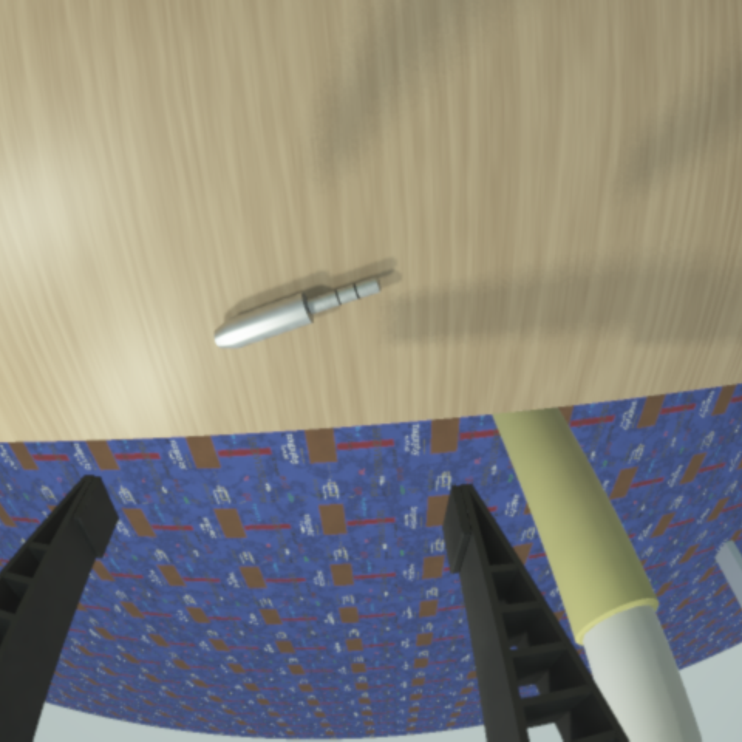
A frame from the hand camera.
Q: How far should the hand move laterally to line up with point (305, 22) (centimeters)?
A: Right 0.7 cm
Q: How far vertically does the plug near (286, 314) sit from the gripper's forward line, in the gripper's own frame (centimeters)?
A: Up 2.0 cm
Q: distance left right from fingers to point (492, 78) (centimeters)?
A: Right 7.4 cm
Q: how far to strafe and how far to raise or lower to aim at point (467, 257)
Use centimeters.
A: Right 6.9 cm; up 4.0 cm
